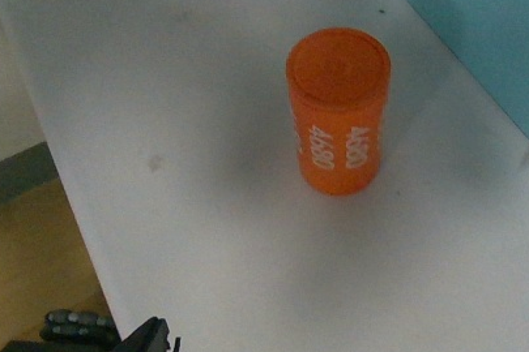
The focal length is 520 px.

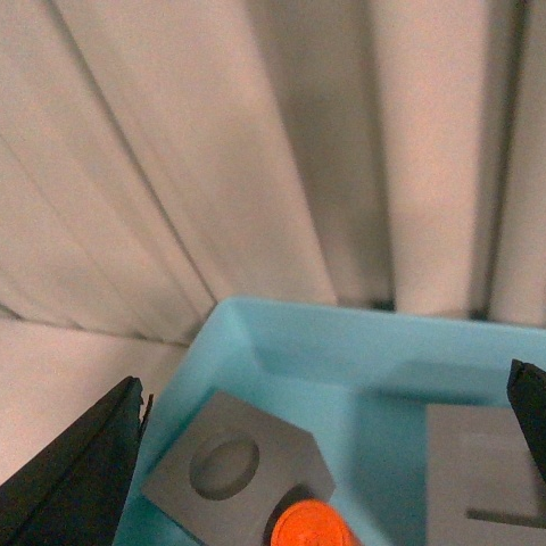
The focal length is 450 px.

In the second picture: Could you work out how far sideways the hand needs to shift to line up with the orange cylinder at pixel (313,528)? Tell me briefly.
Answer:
About 1.7 centimeters to the right, I think.
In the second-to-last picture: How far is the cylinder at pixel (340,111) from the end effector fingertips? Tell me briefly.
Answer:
It measures 13.0 centimeters.
